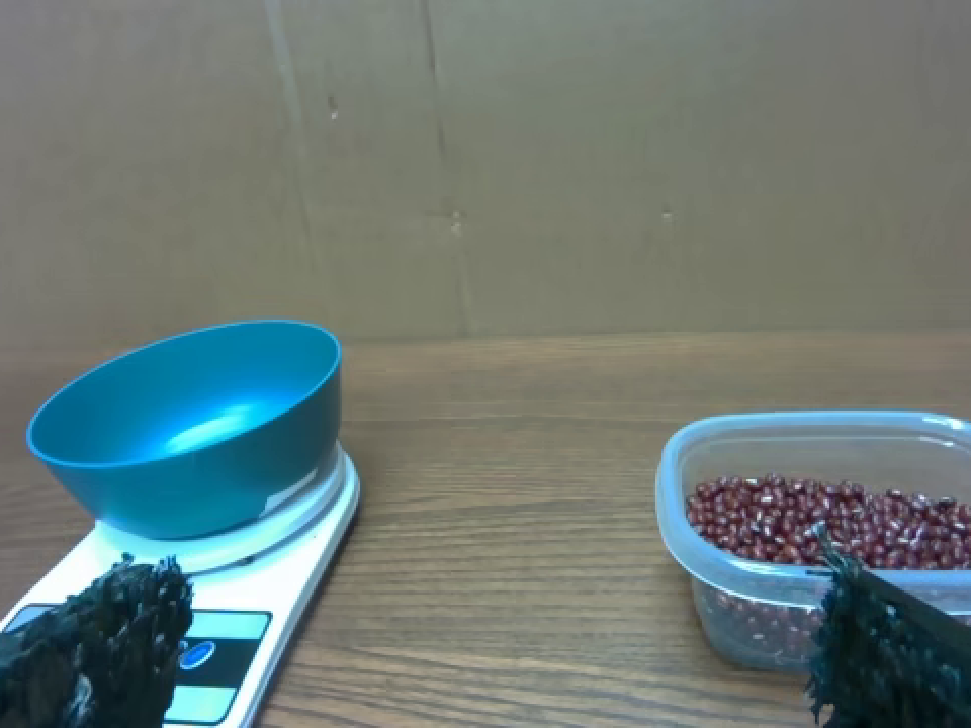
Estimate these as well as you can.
Moving the white scale located at (257, 567) away from the photo's centre by pulling: which side is the puller on, right or left?
1: left
2: right
1
If the camera swivels sideways, in which direction, right or left, is the white scale located at (257, 567) lost before it is ever centred?
1: right
2: left
1
